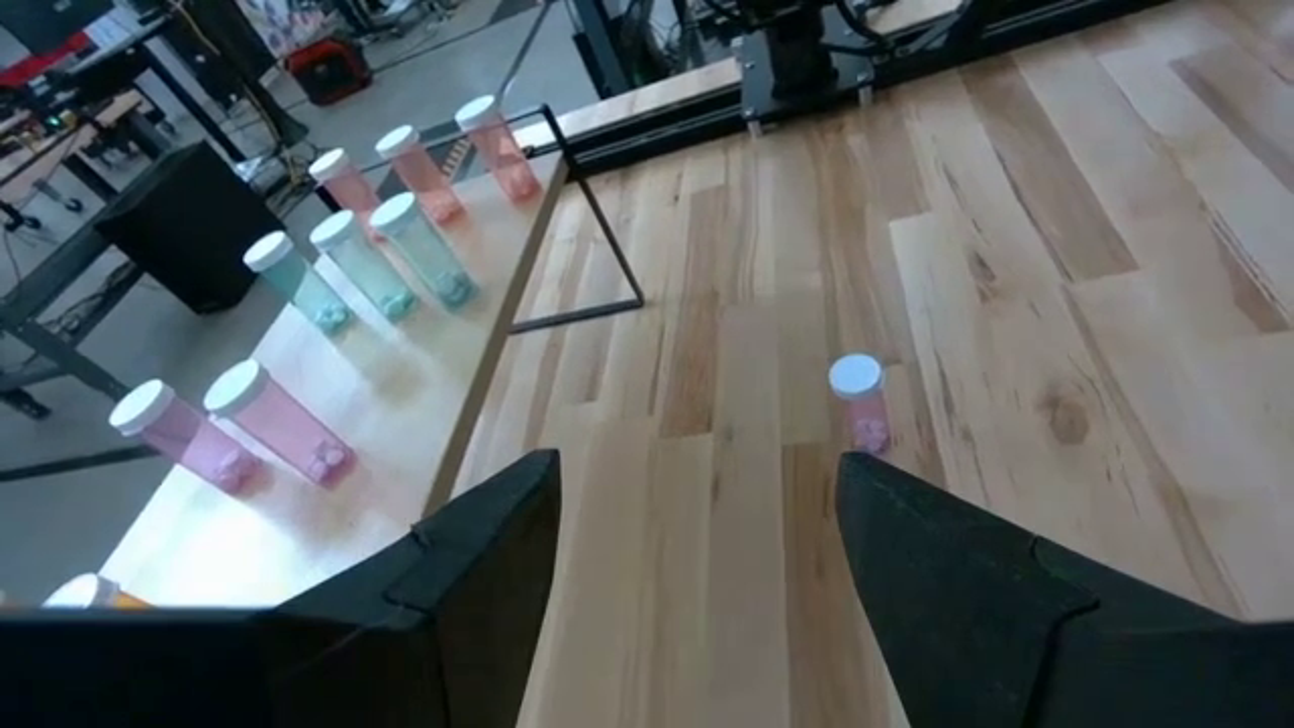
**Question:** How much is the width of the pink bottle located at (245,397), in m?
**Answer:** Around 0.023 m.

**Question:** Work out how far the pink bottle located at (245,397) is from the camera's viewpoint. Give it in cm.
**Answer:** Around 27.4 cm.

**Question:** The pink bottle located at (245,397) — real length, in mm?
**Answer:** Around 68 mm.

